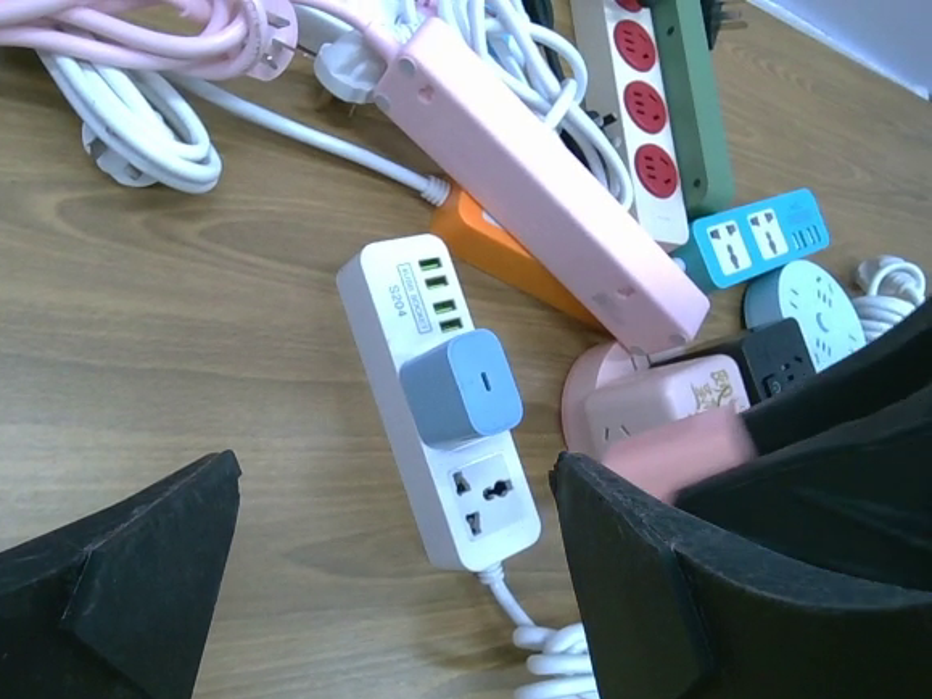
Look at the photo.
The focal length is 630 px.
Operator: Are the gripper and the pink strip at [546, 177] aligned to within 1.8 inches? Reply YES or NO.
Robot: NO
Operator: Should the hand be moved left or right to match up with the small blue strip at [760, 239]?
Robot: Right
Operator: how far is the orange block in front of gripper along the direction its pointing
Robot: ~7.5 inches
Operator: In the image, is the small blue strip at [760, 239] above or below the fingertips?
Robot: Above
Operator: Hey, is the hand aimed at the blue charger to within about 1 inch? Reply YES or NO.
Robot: NO
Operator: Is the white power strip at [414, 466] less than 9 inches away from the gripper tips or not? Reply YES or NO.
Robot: YES
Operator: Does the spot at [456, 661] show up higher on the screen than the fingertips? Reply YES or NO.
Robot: NO
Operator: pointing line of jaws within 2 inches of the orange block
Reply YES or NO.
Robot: NO
